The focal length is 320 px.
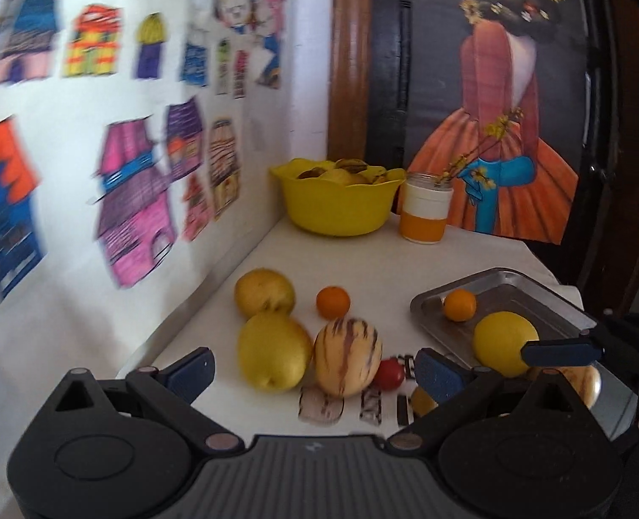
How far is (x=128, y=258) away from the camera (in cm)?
18.4

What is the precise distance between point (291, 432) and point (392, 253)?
0.322 meters

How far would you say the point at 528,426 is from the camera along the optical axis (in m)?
0.053

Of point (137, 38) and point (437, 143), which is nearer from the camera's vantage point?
point (137, 38)

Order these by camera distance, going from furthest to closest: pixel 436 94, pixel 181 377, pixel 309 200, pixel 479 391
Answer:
pixel 436 94
pixel 309 200
pixel 181 377
pixel 479 391

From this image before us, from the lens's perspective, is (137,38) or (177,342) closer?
(137,38)

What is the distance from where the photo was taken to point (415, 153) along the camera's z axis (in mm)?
774

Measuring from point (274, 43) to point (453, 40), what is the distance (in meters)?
0.534

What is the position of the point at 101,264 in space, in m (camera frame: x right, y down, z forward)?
(-0.133, 0.001, 0.159)

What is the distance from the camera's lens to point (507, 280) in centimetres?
36.8

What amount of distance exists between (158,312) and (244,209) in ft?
0.657

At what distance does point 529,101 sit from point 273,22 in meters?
0.722

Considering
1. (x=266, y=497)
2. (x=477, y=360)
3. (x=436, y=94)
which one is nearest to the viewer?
(x=266, y=497)

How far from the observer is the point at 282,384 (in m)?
0.194

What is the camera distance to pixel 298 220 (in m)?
0.484

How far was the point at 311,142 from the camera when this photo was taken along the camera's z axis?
0.593 m

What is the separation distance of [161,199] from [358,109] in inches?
17.90

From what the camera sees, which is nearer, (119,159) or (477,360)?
(119,159)

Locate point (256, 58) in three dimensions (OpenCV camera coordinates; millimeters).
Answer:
(-80, -262, 341)

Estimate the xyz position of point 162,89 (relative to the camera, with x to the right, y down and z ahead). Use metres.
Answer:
(-0.113, -0.126, 0.183)

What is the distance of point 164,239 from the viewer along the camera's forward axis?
221mm

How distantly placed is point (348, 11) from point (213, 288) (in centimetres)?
54.8

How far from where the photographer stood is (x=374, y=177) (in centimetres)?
54.1
